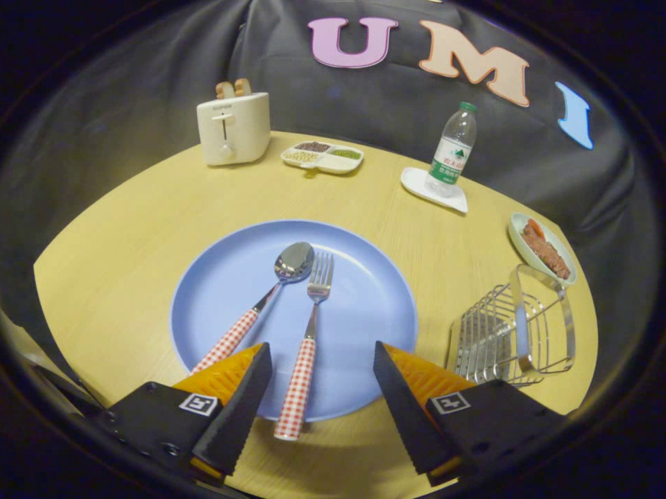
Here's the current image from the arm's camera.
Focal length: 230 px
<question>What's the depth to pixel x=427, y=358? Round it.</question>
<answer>17cm</answer>
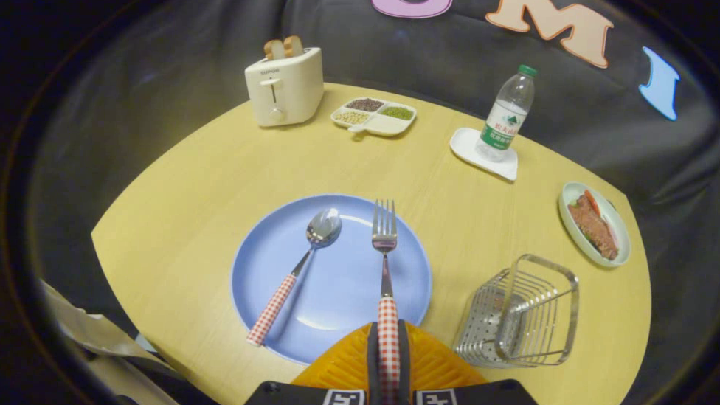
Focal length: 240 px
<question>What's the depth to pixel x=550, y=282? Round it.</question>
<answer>23cm</answer>
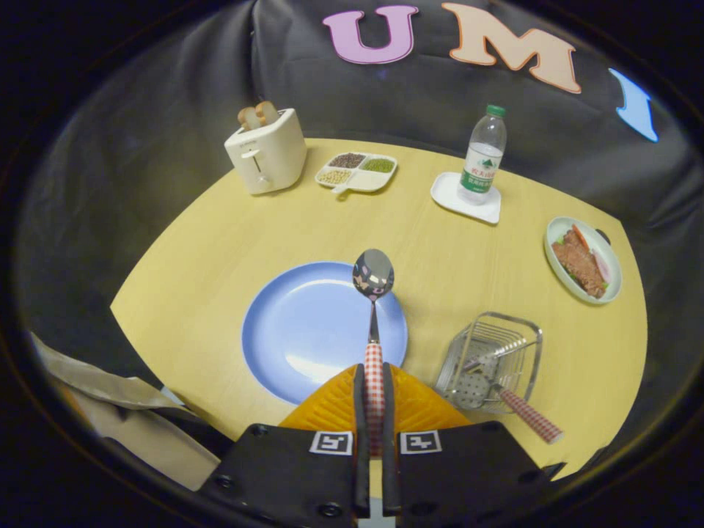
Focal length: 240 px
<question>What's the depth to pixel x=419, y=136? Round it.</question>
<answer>59cm</answer>
